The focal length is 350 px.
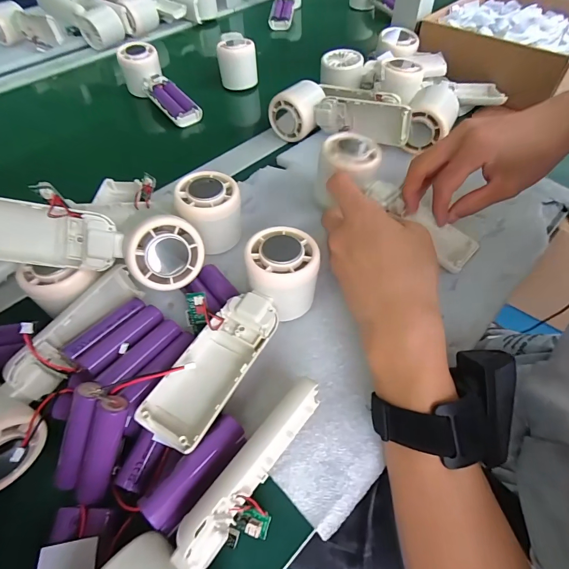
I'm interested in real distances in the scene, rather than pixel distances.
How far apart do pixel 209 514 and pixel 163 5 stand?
0.860 meters

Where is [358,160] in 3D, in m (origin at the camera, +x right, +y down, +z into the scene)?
(0.066, -0.111, 0.311)

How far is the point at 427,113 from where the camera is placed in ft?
1.191

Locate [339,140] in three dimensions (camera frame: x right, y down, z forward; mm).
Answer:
(51, -134, 325)

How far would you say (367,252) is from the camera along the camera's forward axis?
226 millimetres

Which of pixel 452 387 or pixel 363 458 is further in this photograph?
pixel 363 458

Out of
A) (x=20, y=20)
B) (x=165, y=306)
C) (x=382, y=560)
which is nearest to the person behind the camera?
(x=165, y=306)

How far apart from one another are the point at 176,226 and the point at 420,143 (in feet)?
0.953

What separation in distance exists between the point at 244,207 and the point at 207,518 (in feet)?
0.899

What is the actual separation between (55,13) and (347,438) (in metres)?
0.848

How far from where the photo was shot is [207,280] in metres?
0.288

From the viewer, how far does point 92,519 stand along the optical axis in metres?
0.201

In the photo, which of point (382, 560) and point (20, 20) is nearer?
point (382, 560)

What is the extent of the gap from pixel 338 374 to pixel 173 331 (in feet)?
0.417

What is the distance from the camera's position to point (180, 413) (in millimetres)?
218

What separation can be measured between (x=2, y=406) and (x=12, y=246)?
109 millimetres

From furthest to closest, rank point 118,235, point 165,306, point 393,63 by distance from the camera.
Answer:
point 393,63, point 165,306, point 118,235

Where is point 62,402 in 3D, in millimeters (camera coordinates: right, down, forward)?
(-152, 81, 239)

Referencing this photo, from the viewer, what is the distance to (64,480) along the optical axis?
21.8 centimetres

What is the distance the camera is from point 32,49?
0.605 m

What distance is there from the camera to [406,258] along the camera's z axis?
0.225m

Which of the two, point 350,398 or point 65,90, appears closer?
point 350,398

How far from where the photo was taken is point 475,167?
0.898ft
